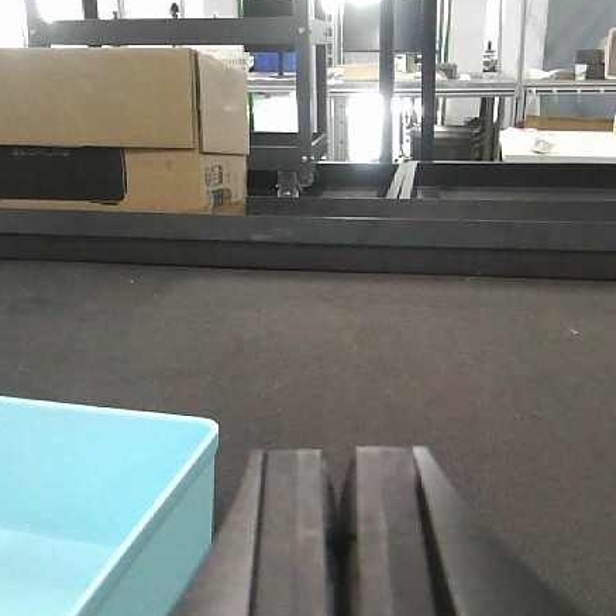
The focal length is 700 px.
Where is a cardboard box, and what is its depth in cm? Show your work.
Location: (75, 128)
Edge pixels: (65, 50), (65, 207)
Size in the image = 207 − 50 = 157 px
Physical size ≈ 22.3 cm
Depth = focal length × physical size ÷ size in the image = 700 × 22.3 ÷ 157 = 99.4 cm
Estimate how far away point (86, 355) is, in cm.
75.4
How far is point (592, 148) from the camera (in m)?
2.186
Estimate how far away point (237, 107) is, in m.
1.145
